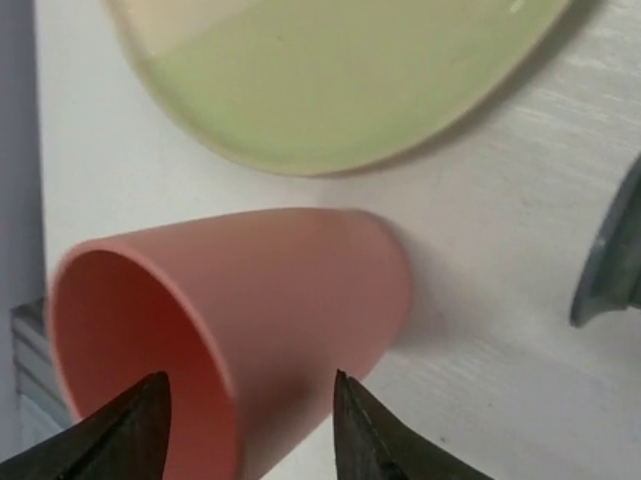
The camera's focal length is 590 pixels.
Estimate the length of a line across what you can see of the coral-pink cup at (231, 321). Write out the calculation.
True size ~ 6.8 cm
Edge pixels: (149, 229), (320, 421)
Size in pixels = sqrt((320 - 149)**2 + (421 - 229)**2) = 257 px
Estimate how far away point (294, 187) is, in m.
0.228
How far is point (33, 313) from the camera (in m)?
0.424
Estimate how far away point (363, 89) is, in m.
0.188
